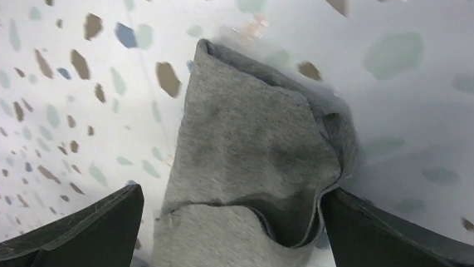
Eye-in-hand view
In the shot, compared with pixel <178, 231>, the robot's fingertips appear higher.
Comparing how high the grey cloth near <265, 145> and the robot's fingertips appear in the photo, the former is higher.
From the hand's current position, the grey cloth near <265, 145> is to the right.
